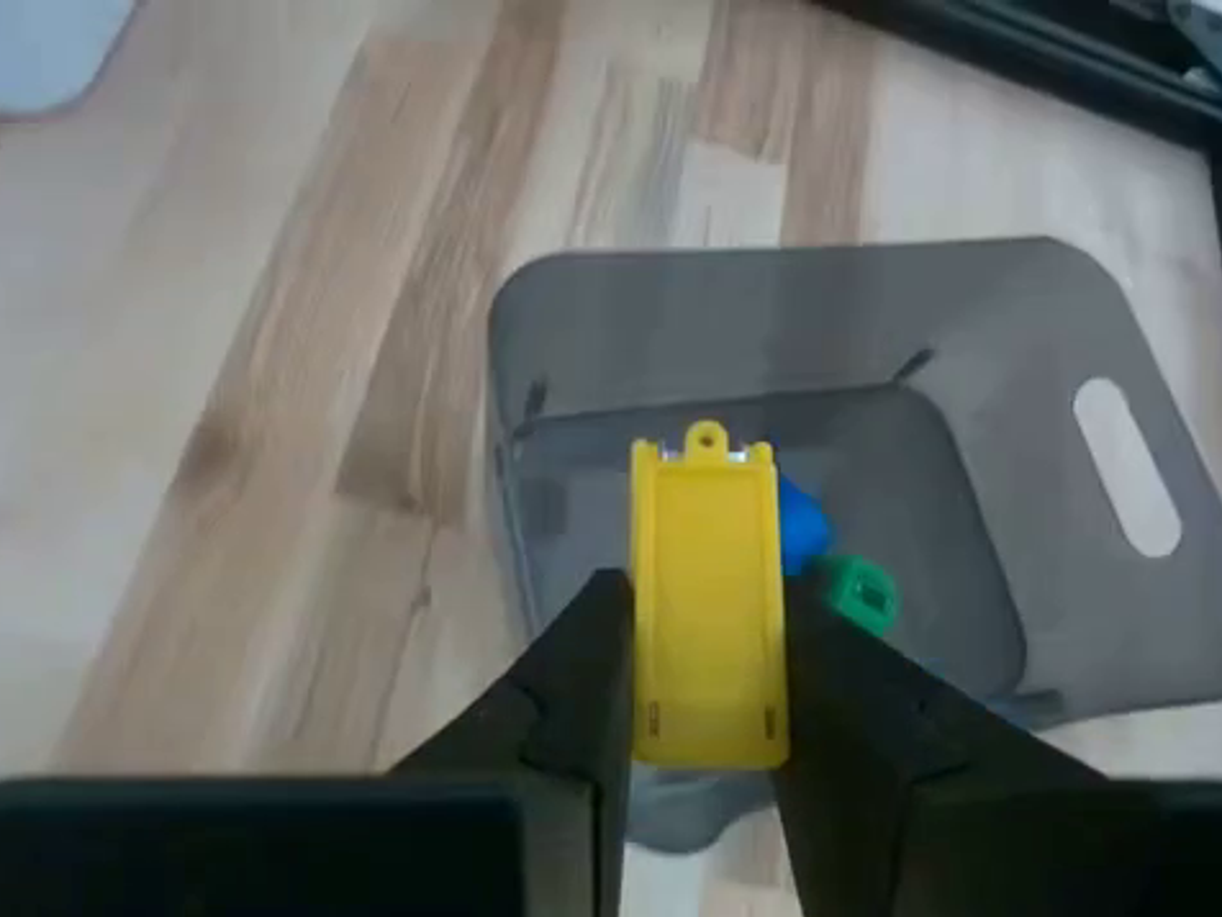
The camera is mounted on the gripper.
- Can u tell how long the yellow stapler is
A rough figure will do.
- approximately 4cm
- Distance from camera: which is greater, the grey bin or the yellow stapler?
- the grey bin
